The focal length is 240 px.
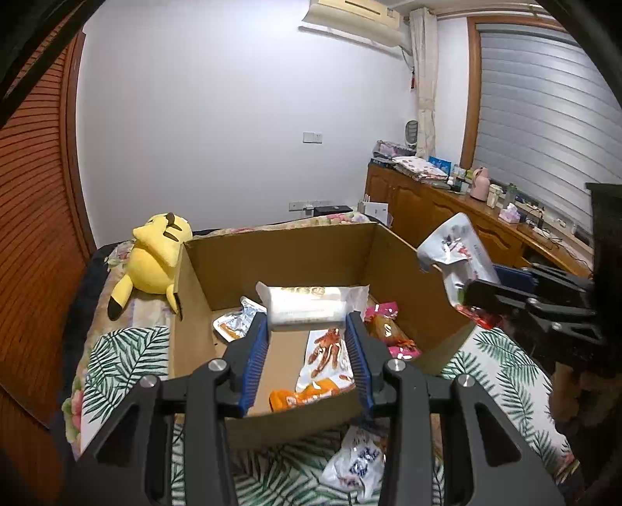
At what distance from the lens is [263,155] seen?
5.740 feet

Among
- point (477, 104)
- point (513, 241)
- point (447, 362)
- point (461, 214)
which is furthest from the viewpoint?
point (477, 104)

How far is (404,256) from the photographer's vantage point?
0.335m

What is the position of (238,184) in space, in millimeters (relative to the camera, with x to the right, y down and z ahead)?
(-556, -593, 1799)

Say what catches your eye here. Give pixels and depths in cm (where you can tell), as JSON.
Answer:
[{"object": "clear-wrapped packet", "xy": [311, 305]}, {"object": "cardboard box", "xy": [280, 248], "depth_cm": 34.5}]

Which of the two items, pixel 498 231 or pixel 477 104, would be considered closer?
pixel 498 231

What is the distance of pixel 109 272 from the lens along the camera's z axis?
2.393 feet

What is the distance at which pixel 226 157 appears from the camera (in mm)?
1646

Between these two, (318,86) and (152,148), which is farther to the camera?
(318,86)

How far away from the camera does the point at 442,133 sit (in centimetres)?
162.2

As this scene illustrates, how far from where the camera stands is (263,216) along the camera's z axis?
2.038 m

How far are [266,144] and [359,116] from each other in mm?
868

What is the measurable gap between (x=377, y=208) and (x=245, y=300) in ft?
6.123

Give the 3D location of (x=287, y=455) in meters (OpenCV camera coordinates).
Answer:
(-0.020, 0.201, 0.182)

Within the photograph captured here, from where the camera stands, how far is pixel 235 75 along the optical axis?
131.4cm

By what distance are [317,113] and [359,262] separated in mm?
1754

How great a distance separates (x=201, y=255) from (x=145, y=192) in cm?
173.2

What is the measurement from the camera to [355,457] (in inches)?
6.72
